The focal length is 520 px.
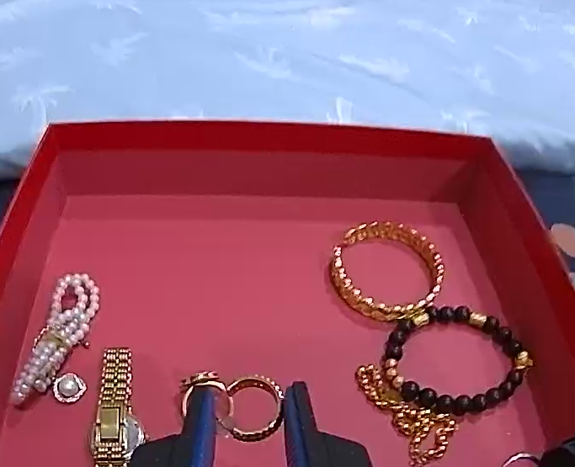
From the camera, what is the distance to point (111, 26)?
0.352 meters

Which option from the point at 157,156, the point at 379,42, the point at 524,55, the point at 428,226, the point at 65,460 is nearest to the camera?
the point at 65,460

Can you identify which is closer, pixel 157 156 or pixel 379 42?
pixel 157 156

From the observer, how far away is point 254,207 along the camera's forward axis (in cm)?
27.7

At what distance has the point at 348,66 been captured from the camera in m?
0.340

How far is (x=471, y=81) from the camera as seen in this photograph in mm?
353

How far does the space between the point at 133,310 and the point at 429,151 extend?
17.4 cm

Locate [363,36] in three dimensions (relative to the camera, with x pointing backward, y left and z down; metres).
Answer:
(-0.382, -0.061, -0.154)

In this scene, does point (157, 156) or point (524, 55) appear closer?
point (157, 156)

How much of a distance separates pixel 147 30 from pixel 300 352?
0.264 metres

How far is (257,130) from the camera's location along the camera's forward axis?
25.7 cm

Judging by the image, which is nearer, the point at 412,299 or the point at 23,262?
the point at 23,262

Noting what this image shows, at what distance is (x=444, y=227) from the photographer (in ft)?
0.930

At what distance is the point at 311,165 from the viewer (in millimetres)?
274

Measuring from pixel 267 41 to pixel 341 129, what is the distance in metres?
0.131

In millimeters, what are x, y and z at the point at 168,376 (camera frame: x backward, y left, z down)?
(-202, 48, 58)

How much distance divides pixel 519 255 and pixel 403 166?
80 millimetres

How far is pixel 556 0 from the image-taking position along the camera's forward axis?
63.1 centimetres

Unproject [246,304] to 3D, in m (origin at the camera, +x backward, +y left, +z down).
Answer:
(-0.233, 0.019, 0.032)

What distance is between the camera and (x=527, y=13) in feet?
1.745

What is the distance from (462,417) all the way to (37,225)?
0.211 meters

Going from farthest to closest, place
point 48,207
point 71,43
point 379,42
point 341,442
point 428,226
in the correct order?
point 379,42 > point 71,43 > point 428,226 > point 48,207 > point 341,442

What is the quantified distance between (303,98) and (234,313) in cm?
14.2
